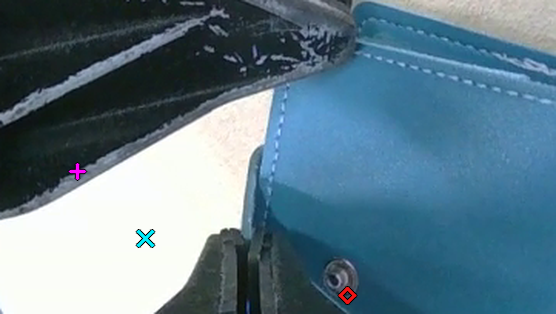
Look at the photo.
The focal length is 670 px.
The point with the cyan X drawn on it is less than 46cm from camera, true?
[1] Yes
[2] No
[1] Yes
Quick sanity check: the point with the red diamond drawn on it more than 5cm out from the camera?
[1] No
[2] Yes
[2] Yes
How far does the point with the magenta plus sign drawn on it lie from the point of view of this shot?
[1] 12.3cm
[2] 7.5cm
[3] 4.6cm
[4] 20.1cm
[1] 12.3cm
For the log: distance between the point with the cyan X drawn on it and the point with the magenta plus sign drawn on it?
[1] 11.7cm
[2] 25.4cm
[1] 11.7cm
